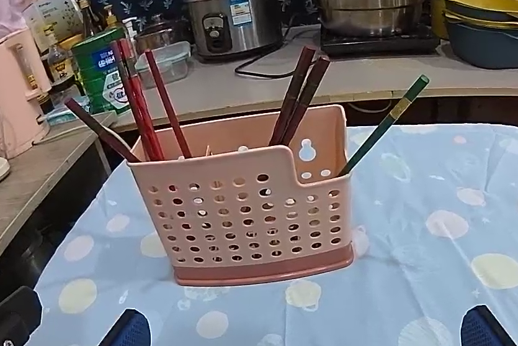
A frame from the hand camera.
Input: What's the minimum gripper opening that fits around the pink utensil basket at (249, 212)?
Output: 17.6 centimeters.
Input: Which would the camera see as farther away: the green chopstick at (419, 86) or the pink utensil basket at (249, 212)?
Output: The pink utensil basket.
